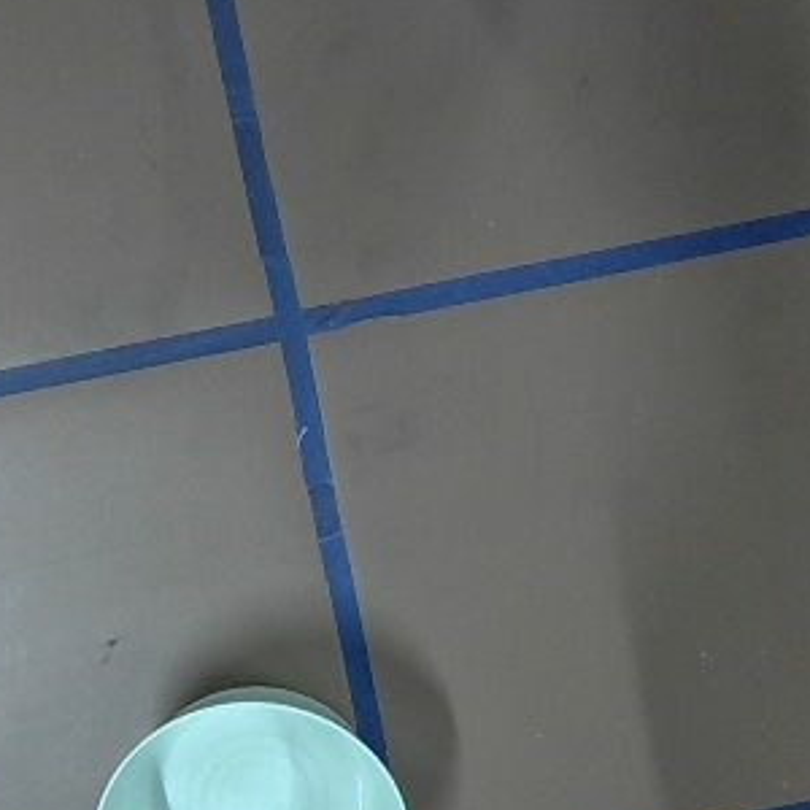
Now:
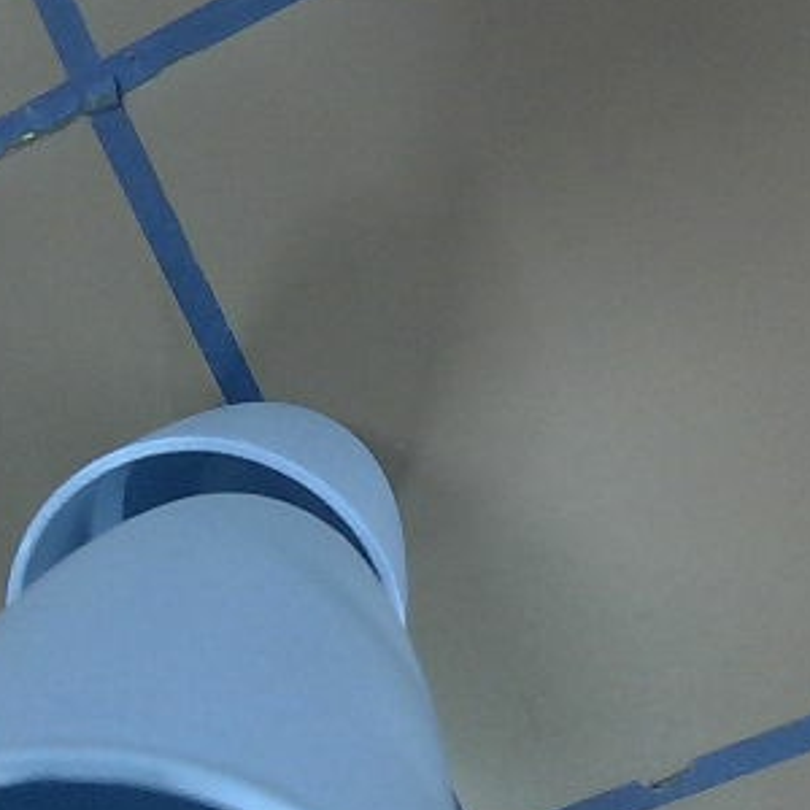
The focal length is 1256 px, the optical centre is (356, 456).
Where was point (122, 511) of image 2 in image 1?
out of view
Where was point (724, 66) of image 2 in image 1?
out of view
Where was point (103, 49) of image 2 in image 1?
out of view
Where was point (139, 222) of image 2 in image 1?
out of view
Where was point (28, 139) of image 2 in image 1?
out of view
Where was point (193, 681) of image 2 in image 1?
out of view
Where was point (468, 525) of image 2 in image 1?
out of view
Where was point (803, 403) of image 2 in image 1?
out of view
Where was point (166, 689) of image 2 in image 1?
out of view
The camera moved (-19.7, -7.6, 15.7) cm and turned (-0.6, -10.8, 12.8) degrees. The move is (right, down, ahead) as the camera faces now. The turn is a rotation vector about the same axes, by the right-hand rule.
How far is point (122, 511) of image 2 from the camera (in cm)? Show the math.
Same point in image 1: out of view, so can't triangulate
Depth ~ 28.5 cm
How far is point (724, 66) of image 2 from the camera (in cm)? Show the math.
Same point in image 1: out of view, so can't triangulate
Depth ~ 30.8 cm
